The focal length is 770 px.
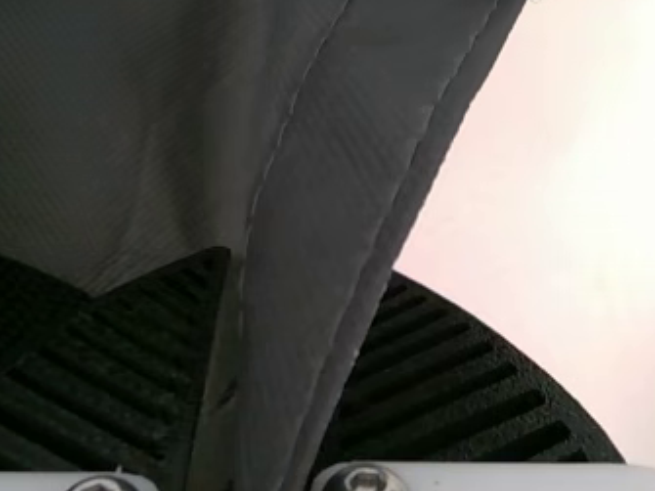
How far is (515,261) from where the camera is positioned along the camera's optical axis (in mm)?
410

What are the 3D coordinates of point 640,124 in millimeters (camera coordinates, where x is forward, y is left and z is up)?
(470, -195, 76)

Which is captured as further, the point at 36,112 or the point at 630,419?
the point at 630,419

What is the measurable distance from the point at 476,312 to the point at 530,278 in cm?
4.3

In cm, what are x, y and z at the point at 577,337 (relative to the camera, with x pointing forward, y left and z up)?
(42.9, -14.0, -5.1)

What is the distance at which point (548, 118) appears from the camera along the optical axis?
432 millimetres

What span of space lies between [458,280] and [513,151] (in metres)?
0.08

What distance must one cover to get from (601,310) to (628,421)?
6.7 centimetres

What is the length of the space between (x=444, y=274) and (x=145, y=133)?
0.652ft

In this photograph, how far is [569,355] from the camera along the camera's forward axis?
0.42m

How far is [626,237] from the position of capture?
0.46 m

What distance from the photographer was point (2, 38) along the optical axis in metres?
0.19

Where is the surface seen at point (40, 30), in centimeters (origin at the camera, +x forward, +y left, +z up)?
(19.8, 7.6, 5.7)

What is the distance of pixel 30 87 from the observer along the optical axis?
0.20m

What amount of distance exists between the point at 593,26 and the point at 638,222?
0.12 m

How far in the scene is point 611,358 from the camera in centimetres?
44.1

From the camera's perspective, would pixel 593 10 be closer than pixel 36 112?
No

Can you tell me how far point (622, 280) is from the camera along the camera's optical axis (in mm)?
450

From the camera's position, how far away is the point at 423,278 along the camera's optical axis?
379 millimetres

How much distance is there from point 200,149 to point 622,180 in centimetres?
31.4
